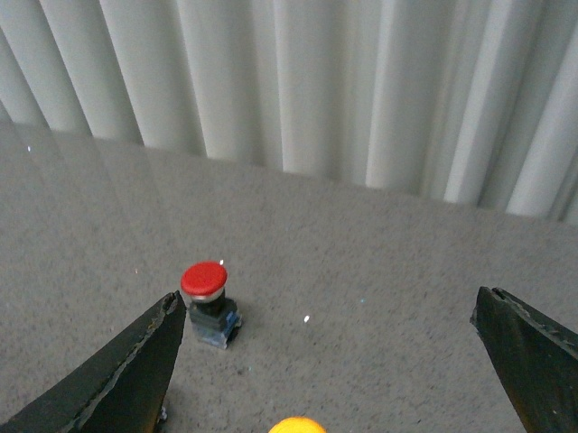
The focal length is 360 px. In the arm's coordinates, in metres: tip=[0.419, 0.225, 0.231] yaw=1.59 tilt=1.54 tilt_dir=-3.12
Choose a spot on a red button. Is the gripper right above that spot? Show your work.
Red button: at (204, 280)
Spot straight below the gripper: below the image
Offset right in the image ≈ -0.086 m
Offset up in the image ≈ 0.151 m
Image right, in the arm's axes = (cos(yaw), sin(yaw)) = (cos(1.59), sin(1.59)) = (-0.019, 1.000)
Image up, in the arm's axes = (-sin(yaw), cos(yaw)) = (-1.000, -0.019)
Move = offset right × image right + offset up × image up = -0.086 × (-0.019, 1.000) + 0.151 × (-1.000, -0.019) = (-0.149, -0.089) m
Target = tip + move = (0.419, 0.225) + (-0.149, -0.089) = (0.270, 0.136) m
Length of the move = √((-0.149)² + (-0.089)²) = 0.174 m
Lined up (within 0.02 m)? 0.174 ≥ 0.02, so no
